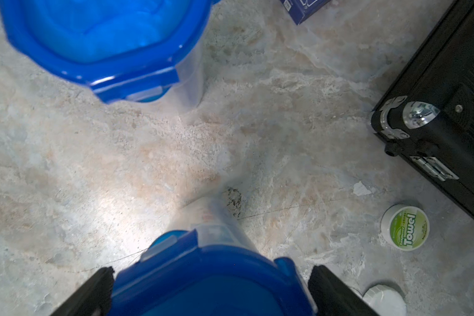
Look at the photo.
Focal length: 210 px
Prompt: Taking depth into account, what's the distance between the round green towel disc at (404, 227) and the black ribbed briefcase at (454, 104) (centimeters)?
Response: 12.8 centimeters

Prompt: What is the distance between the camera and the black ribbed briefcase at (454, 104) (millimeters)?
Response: 161 millimeters

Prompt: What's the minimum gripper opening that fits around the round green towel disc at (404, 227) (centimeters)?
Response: 5.1 centimeters

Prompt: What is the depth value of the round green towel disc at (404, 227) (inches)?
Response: 8.9 inches

